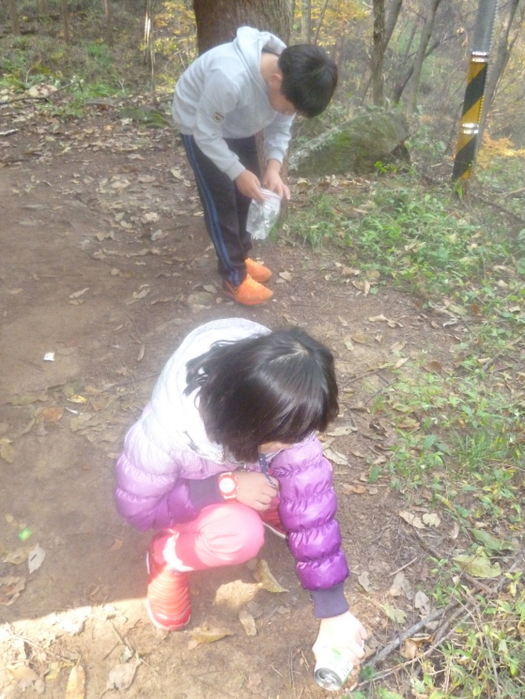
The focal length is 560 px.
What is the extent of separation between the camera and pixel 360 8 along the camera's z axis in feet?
50.5

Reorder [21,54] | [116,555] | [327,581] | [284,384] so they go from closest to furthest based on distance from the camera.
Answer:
1. [284,384]
2. [327,581]
3. [116,555]
4. [21,54]

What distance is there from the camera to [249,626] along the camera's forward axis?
213cm

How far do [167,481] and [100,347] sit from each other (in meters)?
1.68

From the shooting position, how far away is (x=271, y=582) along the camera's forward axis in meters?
2.25

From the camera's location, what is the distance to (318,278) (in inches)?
161

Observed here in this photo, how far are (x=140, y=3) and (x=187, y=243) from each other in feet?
61.3

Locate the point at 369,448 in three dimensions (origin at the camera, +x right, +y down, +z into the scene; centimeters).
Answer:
(54, 50, 278)

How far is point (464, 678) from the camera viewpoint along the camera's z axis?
6.19ft

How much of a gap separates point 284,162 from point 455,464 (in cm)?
256

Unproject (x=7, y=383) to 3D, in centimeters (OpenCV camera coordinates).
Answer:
(-143, 19, 315)

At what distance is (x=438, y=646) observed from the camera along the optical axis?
6.55ft

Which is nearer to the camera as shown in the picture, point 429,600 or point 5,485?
point 429,600

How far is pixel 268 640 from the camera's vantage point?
208 centimetres

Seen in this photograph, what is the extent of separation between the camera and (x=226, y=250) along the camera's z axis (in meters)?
3.53

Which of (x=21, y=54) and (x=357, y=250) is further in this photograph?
(x=21, y=54)

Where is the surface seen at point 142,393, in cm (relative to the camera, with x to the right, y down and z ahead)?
(-67, 25, 313)

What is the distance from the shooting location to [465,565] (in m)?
2.26

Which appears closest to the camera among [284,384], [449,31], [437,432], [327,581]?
[284,384]

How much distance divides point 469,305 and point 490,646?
241 centimetres

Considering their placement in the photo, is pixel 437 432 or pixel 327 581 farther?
pixel 437 432

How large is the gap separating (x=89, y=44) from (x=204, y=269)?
14.9 meters

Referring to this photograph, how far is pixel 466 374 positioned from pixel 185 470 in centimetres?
195
